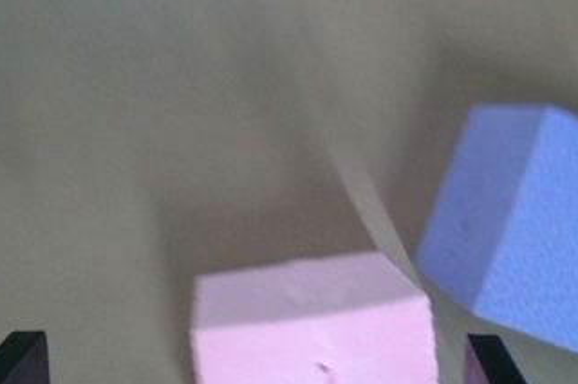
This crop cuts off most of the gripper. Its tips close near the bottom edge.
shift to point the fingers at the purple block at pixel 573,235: 0.084 meters to the right; 0.026 meters up.
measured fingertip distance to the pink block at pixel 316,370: 0.024 meters.
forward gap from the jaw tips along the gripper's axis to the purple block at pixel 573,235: 0.027 meters.
